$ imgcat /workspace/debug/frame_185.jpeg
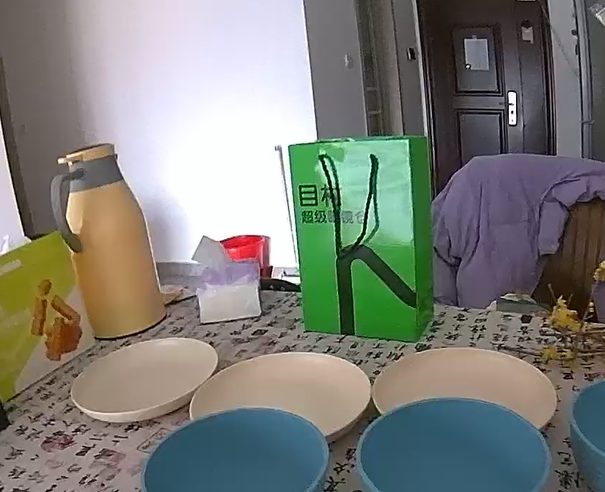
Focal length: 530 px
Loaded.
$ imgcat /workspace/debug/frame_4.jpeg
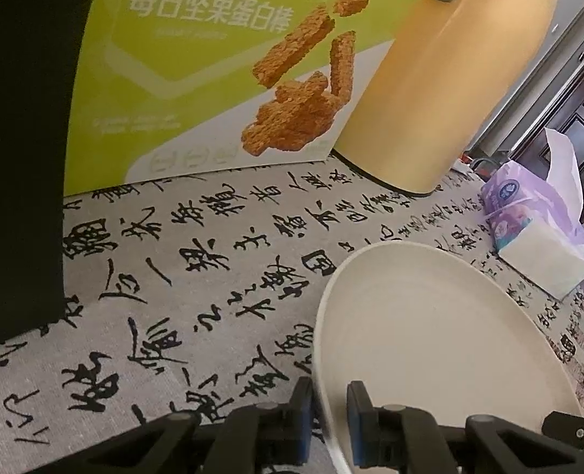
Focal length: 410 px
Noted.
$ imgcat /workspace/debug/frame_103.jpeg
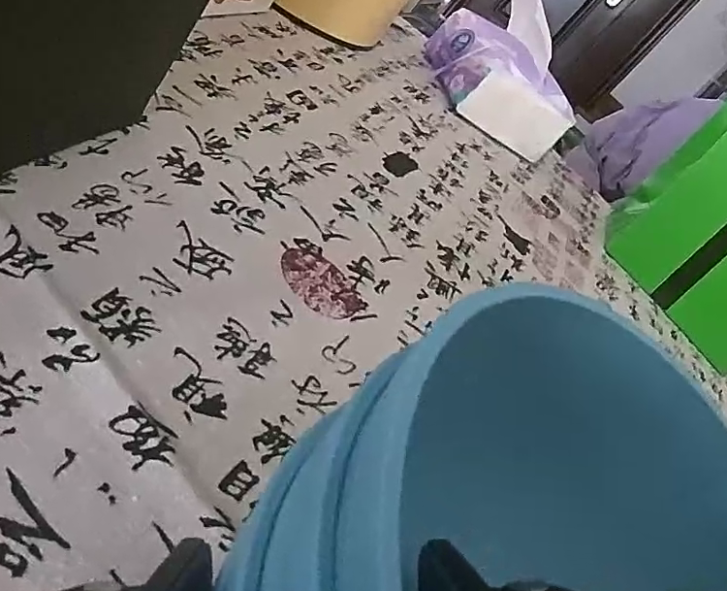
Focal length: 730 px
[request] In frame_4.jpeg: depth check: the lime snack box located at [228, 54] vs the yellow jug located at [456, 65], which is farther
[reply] the yellow jug
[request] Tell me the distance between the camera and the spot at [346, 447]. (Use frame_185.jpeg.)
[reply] approximately 51.8 cm
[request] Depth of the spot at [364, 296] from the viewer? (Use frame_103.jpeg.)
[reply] approximately 33.9 cm
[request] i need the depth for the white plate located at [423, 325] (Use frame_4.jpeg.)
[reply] approximately 21.2 cm
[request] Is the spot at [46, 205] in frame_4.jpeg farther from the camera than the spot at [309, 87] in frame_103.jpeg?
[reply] no
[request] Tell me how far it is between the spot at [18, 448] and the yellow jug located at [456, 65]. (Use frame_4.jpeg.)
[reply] approximately 35.0 cm
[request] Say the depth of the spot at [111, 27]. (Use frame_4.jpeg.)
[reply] approximately 14.3 cm
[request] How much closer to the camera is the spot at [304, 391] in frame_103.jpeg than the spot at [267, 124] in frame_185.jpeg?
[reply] 302.8 cm
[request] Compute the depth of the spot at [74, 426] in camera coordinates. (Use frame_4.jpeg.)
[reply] approximately 12.1 cm
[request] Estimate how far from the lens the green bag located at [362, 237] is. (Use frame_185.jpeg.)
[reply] approximately 73.7 cm
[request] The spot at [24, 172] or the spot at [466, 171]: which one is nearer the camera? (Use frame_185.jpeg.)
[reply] the spot at [466, 171]
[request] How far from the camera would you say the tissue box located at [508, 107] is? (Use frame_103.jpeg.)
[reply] approximately 62.3 cm
